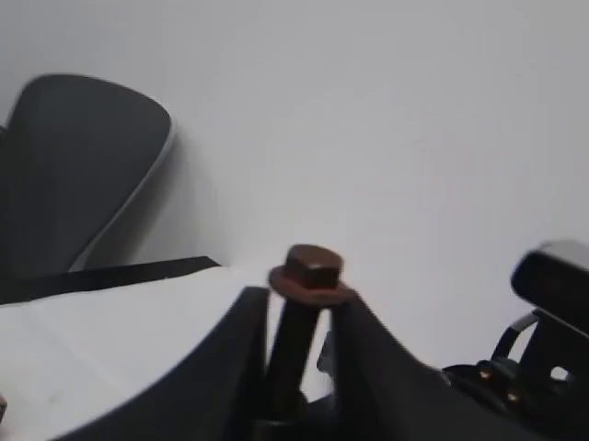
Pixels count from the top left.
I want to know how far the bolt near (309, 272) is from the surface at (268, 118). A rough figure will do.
763 millimeters
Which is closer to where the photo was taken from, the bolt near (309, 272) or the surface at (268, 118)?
the bolt near (309, 272)
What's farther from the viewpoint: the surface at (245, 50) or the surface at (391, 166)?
the surface at (245, 50)
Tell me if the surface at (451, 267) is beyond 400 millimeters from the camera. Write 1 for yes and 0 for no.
1
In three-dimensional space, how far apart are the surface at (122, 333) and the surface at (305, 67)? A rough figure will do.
513 millimeters
